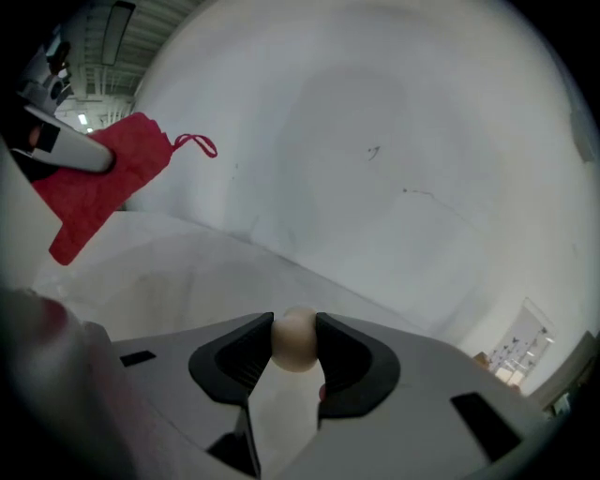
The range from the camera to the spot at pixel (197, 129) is 28.6 centimetres.
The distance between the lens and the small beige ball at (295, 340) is 8.5 centimetres.
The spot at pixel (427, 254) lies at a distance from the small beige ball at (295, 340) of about 20.3 centimetres.
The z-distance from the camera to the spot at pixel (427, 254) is 15.8 centimetres.
